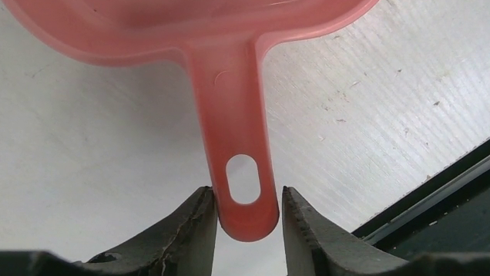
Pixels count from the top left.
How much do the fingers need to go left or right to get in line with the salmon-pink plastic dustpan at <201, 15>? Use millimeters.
From here, 20 mm left.
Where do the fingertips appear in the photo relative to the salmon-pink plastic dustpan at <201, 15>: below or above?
In the photo, the fingertips are below the salmon-pink plastic dustpan at <201, 15>.
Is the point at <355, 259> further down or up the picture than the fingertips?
In the picture, the point at <355, 259> appears further down.
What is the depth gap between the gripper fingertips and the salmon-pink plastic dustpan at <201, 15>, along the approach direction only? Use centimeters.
5.3 cm in the pointing direction.
